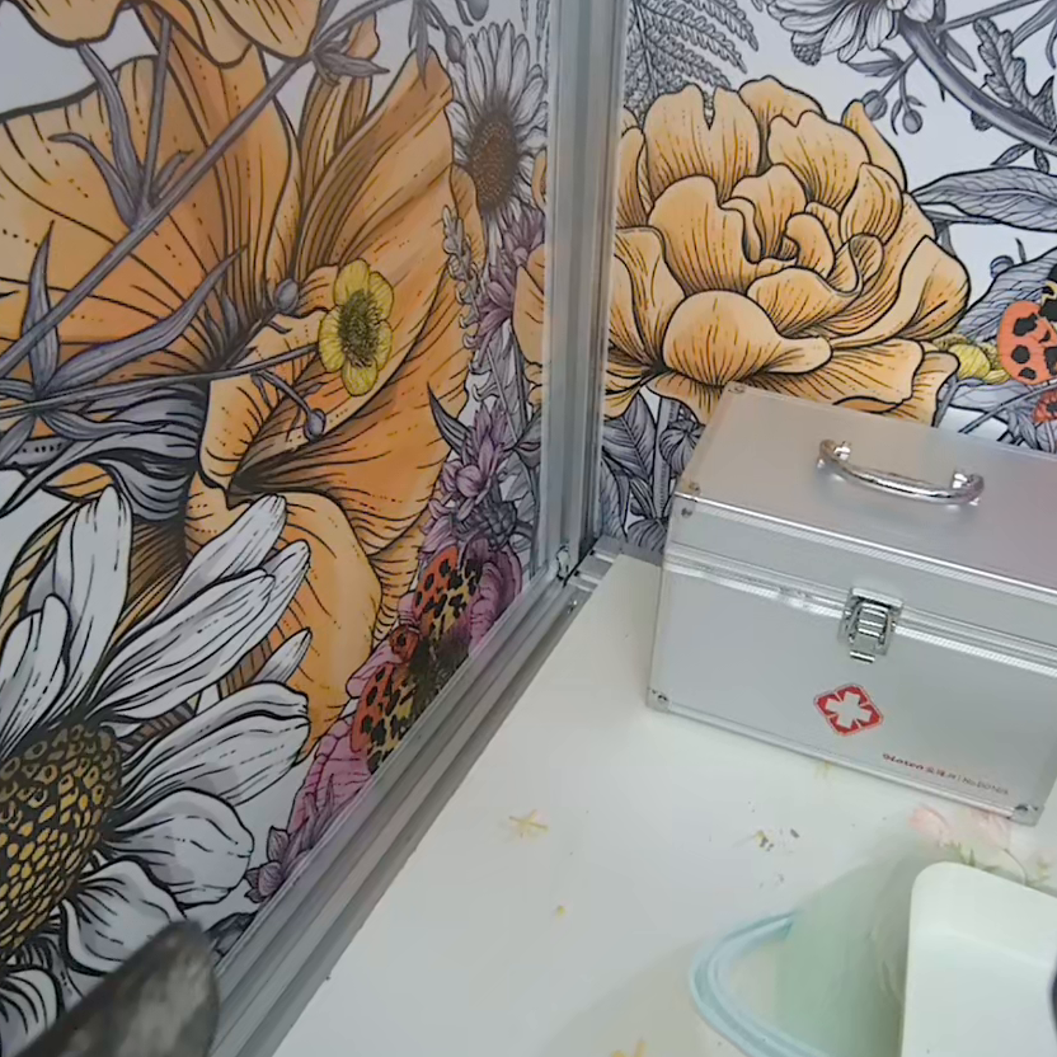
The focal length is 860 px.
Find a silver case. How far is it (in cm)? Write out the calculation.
Pixel: (794, 552)
Opposite edges: (838, 761), (943, 432)
Apparent size = √((943 - 838)² + (761 - 432)²) = 345 px
True size ≈ 21.1 cm
Depth = focal length × true size / apparent size = 860 × 21.1 / 345 = 52.6 cm
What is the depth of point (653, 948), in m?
0.443
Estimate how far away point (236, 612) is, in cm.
40.4
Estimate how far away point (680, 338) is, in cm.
64.9
